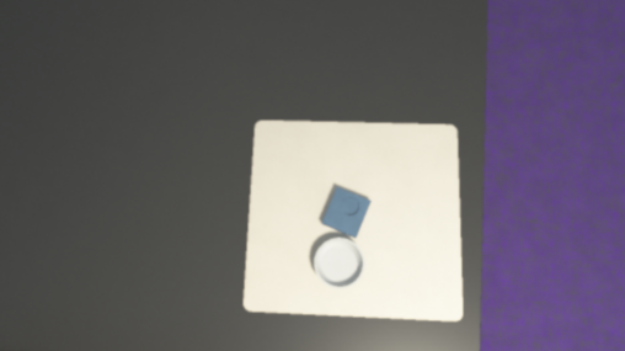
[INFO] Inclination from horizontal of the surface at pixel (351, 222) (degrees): 1
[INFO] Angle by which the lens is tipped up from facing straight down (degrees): 15
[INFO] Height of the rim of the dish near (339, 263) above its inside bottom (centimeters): 1.7
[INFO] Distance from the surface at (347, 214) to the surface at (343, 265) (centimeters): 9.4
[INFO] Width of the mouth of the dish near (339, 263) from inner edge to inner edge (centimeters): 8.4
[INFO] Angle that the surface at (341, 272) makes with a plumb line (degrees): 90
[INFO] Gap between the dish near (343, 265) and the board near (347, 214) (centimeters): 1.2
